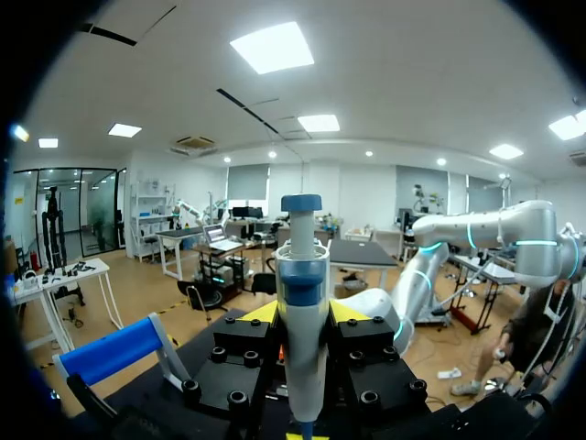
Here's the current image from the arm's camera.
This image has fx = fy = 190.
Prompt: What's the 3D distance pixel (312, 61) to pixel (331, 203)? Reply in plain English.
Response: The distance of pixel (312, 61) from pixel (331, 203) is about 4.04 meters.

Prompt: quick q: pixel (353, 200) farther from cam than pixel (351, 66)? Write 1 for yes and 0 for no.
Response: 1

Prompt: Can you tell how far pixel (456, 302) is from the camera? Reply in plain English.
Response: Seen from the camera, pixel (456, 302) lies at a depth of 2.08 meters.

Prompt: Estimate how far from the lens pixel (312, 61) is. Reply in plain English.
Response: In this image, the depth of pixel (312, 61) is roughly 1.26 meters.

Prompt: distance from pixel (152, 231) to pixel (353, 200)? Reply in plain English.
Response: The real-world distance between pixel (152, 231) and pixel (353, 200) is approximately 5.20 meters.

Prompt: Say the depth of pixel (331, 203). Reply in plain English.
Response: Pixel (331, 203) lies at roughly 5.16 meters from the camera.

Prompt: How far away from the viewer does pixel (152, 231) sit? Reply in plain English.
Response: The scene depth at pixel (152, 231) is 3.58 meters.

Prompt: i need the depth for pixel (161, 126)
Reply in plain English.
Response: The camera sees pixel (161, 126) at a depth of 2.34 meters.

